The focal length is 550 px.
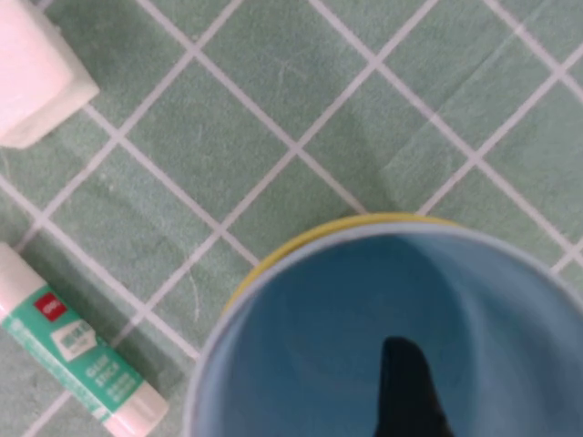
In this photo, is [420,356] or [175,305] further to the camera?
[175,305]

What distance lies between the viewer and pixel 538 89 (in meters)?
0.199

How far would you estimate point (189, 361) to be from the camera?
0.712 feet

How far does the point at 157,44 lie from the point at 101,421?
0.454 ft

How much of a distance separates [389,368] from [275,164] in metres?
0.121

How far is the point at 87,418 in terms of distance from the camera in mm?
220

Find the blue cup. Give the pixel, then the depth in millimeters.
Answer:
(320,346), 192 millimeters

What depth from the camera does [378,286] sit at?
7.57 inches

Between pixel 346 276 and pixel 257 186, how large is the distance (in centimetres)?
4.8

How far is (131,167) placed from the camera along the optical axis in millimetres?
207

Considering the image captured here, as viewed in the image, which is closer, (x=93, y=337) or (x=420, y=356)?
(x=420, y=356)

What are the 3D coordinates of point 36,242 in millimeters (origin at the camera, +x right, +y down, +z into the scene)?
(-94, 6, 212)

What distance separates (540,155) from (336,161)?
0.074m

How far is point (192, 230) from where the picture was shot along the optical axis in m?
0.209

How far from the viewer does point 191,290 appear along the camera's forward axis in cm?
21.3

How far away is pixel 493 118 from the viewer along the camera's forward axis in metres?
0.201

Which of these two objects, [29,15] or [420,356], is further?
[29,15]

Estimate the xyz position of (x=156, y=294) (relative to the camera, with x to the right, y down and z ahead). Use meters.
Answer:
(-0.050, 0.026, 0.214)
